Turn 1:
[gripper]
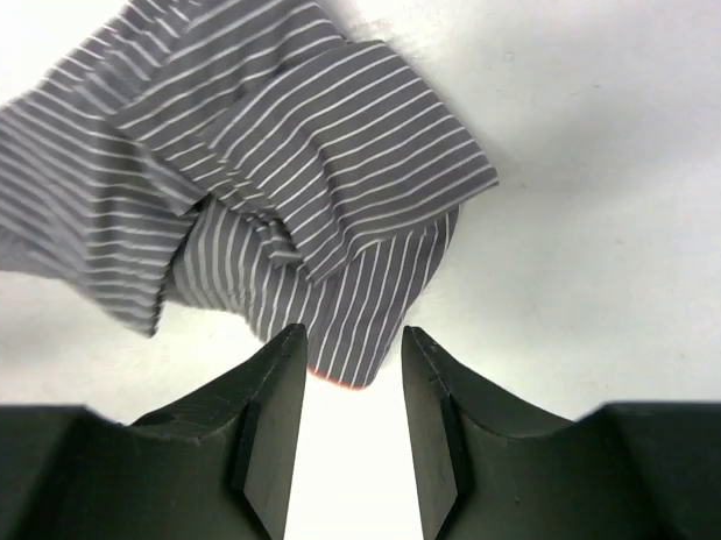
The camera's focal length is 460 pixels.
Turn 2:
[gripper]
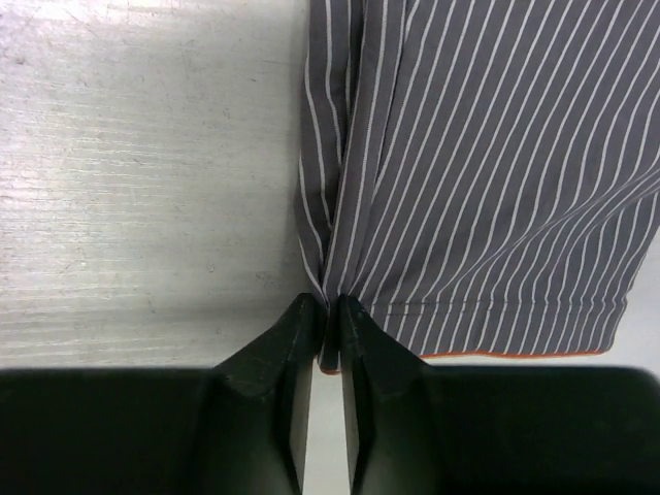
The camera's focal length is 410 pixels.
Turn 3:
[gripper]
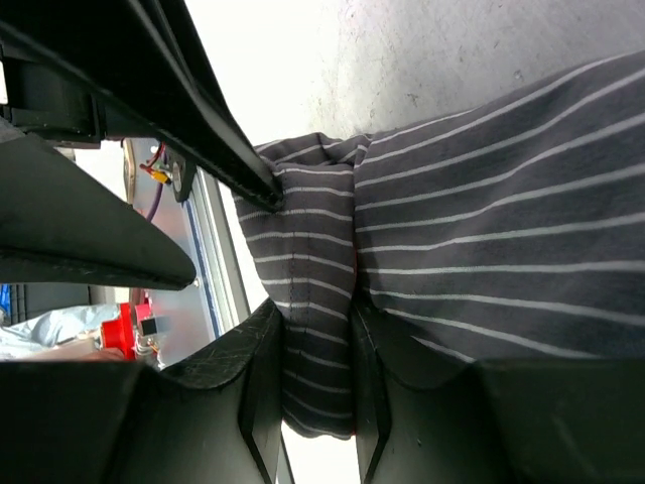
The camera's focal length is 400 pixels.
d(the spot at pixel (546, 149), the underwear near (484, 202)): 18 millimetres
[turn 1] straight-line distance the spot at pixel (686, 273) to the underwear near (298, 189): 179 millimetres
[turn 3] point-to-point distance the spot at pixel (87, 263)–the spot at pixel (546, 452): 100 millimetres
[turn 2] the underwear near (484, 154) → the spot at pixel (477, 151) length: 3 millimetres
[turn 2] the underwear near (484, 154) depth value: 142 millimetres
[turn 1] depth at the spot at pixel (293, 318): 224 millimetres
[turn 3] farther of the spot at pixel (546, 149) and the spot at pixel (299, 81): the spot at pixel (299, 81)
